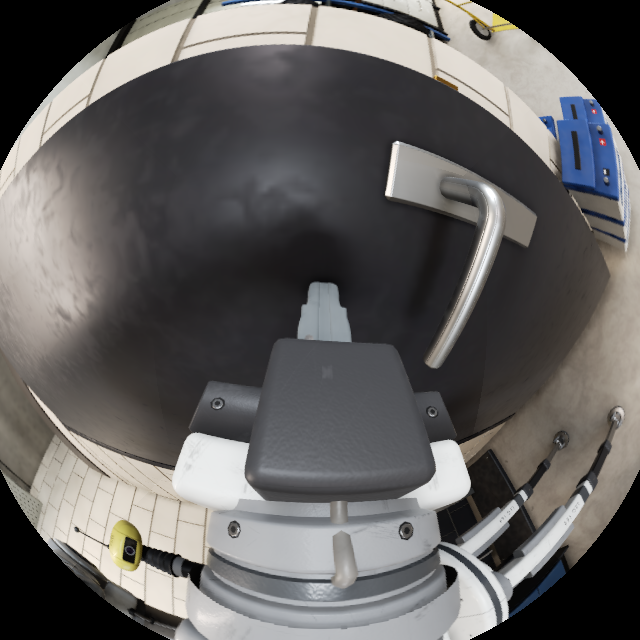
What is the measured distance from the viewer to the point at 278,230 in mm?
135

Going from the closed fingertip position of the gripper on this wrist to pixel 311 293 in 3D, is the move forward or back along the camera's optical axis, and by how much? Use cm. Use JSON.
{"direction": "back", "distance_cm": 2.2}

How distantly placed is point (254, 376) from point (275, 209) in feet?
0.567

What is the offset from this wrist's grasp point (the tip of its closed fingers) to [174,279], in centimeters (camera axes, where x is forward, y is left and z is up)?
(-2.4, 12.0, 1.1)

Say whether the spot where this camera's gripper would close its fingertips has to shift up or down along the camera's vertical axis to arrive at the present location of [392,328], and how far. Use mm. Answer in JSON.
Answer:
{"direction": "down", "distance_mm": 30}

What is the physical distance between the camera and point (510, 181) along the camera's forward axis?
0.369 feet

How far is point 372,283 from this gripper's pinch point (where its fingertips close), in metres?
0.042

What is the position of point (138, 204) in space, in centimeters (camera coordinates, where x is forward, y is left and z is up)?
(10.0, 13.4, 8.5)

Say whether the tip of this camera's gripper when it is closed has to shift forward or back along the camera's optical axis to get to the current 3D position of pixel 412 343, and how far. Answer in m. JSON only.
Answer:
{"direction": "forward", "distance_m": 0.055}

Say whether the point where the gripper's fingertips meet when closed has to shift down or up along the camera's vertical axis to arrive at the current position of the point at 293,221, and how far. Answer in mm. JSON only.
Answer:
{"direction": "up", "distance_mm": 45}

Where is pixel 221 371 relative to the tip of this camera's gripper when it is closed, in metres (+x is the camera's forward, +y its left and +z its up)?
(0.046, 0.111, -0.079)

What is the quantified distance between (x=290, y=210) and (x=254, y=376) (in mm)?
174

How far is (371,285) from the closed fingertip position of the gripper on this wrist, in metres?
0.041

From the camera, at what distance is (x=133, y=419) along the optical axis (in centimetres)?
28.6

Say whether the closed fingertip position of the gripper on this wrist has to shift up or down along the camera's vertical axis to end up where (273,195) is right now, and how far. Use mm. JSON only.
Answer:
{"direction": "up", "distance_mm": 59}

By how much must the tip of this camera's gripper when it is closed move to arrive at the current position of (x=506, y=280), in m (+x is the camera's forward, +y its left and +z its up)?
(0.017, -0.223, 0.026)

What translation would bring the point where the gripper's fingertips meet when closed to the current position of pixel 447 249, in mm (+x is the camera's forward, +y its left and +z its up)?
(-11, -109, 40)

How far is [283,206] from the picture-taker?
0.125 meters

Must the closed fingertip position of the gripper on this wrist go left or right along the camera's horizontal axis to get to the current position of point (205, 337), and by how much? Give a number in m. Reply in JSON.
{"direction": "left", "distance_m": 0.111}

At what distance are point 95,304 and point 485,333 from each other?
1.595ft
